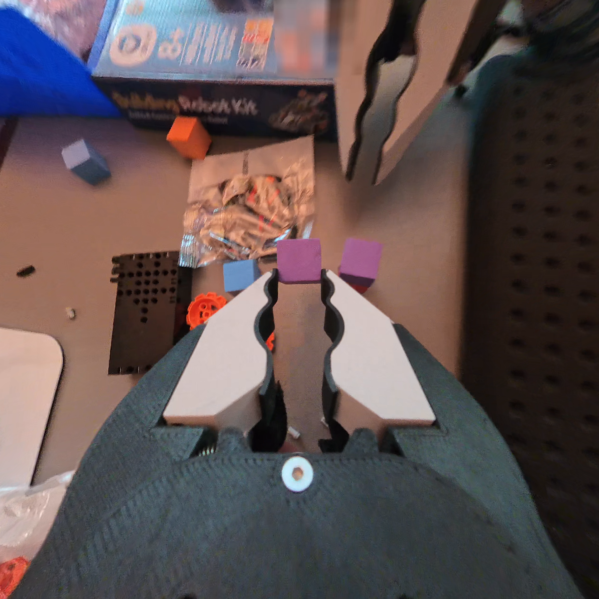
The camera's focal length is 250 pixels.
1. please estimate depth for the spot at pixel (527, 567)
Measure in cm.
4 centimeters
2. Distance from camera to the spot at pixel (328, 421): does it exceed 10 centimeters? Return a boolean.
true
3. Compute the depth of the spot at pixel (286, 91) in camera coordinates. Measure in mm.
204 millimeters
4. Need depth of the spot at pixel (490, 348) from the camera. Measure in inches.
7 inches
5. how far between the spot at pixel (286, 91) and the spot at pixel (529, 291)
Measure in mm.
245 millimeters
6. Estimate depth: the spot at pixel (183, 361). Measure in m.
0.08 meters
